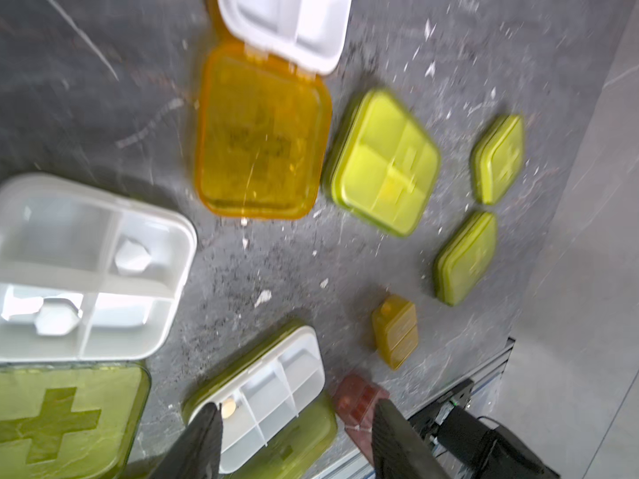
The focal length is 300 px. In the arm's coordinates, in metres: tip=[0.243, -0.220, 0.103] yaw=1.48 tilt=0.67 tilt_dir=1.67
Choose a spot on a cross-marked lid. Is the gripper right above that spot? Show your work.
Cross-marked lid: pixel (384, 161)
Spot straight below the gripper: (196, 305)
Gap right in the picture ≈ 0.118 m
Gap up in the picture ≈ 0.067 m
Picture right, in the arm's axes = (cos(yaw), sin(yaw)) = (cos(1.48), sin(1.48)) = (0.091, 0.996)
Picture up, in the arm's axes = (-sin(yaw), cos(yaw)) = (-0.996, 0.091)
Move = gap right × picture right + gap up × picture up = 0.118 × (0.091, 0.996) + 0.067 × (-0.996, 0.091) = (-0.056, 0.124) m
New position = tip + move = (0.243, -0.220) + (-0.056, 0.124) = (0.187, -0.096) m
Distance to move = √((-0.056)² + 0.124²) = 0.136 m
Lined up (within 0.02 m)? 0.136 ≥ 0.02, so no
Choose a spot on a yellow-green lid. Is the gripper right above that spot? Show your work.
Yellow-green lid: pixel (467, 255)
Spot straight below the gripper: (196, 305)
Gap right in the picture ≈ 0.273 m
Gap up in the picture ≈ -0.028 m (measured in the arm's xy plane; from this camera angle, the point appears above the landing spot)
Picture right, in the arm's axes = (cos(yaw), sin(yaw)) = (cos(1.48), sin(1.48)) = (0.091, 0.996)
Picture up, in the arm's axes = (-sin(yaw), cos(yaw)) = (-0.996, 0.091)
Move = gap right × picture right + gap up × picture up = 0.273 × (0.091, 0.996) + (-0.028) × (-0.996, 0.091) = (0.053, 0.269) m
New position = tip + move = (0.243, -0.220) + (0.053, 0.269) = (0.296, 0.049) m
Distance to move = √(0.053² + 0.269²) = 0.274 m
Lined up (within 0.02 m)? 0.274 ≥ 0.02, so no
